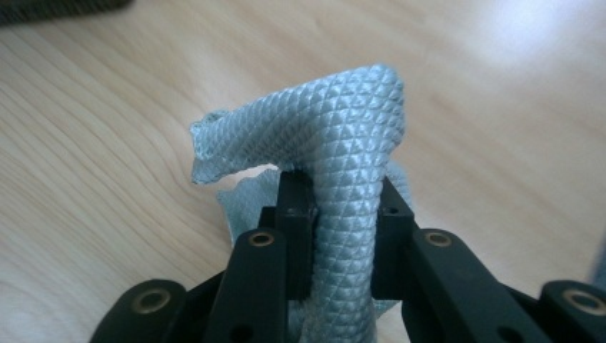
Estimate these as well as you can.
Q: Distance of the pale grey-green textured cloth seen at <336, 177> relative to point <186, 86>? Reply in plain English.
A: Around 147 mm, point to point.
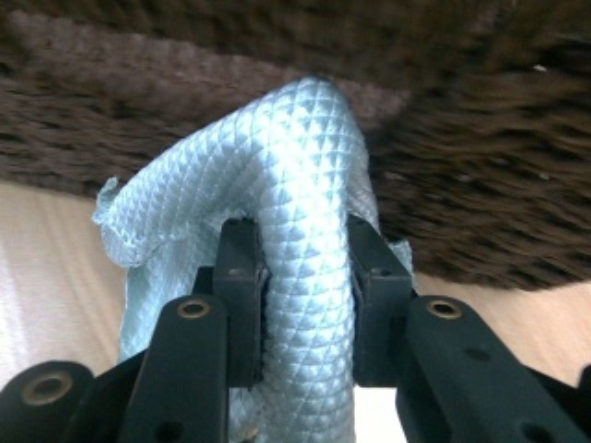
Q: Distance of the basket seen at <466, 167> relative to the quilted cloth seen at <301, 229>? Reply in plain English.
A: Around 45 mm, point to point.
